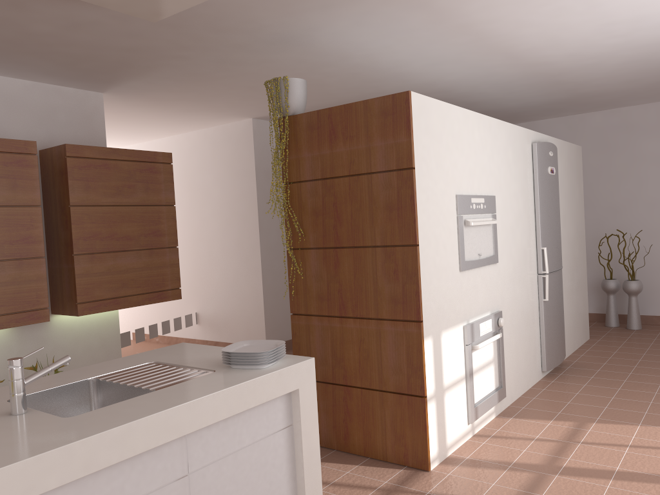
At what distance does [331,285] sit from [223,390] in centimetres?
147

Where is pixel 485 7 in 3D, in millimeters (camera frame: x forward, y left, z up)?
(3199, -871, 1344)

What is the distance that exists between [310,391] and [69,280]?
2.50 meters

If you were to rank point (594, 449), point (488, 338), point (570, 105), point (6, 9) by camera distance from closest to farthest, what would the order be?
1. point (6, 9)
2. point (594, 449)
3. point (488, 338)
4. point (570, 105)

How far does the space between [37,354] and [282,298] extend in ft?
8.78

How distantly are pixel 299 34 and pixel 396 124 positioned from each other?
0.96 metres

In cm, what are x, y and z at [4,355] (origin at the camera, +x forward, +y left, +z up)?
(394, 224, -74)

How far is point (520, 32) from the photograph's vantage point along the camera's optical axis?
3675mm

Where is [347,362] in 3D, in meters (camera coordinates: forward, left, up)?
(3.29, -0.10, -0.66)

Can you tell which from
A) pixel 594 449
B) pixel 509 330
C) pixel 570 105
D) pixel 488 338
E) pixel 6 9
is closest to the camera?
pixel 6 9

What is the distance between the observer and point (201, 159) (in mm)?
6453

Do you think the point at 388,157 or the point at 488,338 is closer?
the point at 388,157

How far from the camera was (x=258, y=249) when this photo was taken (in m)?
6.01

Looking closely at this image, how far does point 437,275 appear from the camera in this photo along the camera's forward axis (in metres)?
3.16

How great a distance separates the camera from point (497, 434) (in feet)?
11.4

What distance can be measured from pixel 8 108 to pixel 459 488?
3.79 m

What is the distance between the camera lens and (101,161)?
416cm

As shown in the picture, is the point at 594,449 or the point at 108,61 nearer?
the point at 594,449

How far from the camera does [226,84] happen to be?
4545 mm

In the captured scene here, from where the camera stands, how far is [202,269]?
6560mm

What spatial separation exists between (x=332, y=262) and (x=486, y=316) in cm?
113

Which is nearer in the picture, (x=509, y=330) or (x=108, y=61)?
(x=108, y=61)

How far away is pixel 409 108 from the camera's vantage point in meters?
2.95
